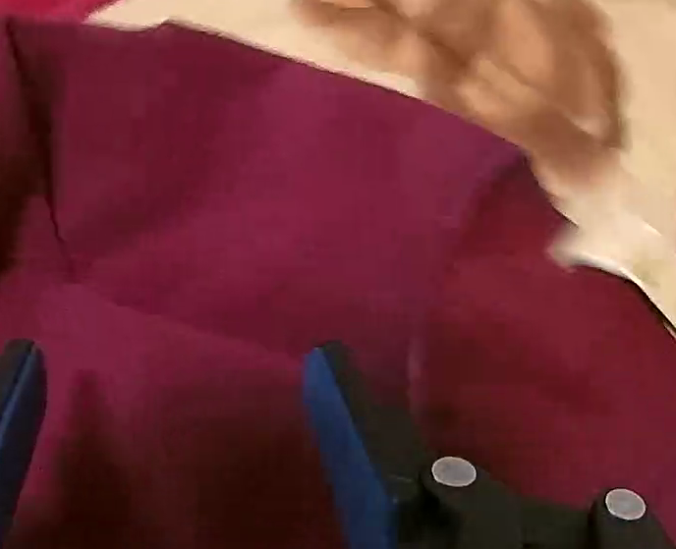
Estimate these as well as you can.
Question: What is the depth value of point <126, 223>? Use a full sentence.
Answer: The distance between the lens and point <126, 223> is 17.3 cm.

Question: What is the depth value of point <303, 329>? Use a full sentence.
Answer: The distance between the lens and point <303, 329> is 16.3 cm.

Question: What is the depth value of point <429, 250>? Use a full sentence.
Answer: The distance between the lens and point <429, 250> is 16.0 cm.

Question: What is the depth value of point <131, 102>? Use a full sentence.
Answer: The distance between the lens and point <131, 102> is 17.6 cm.

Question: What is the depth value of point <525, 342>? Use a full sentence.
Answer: The distance between the lens and point <525, 342> is 15.3 cm.

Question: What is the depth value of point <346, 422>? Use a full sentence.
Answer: The distance between the lens and point <346, 422> is 9.9 cm.

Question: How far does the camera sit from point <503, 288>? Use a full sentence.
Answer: Judging by eye, point <503, 288> is 15.6 cm from the camera.

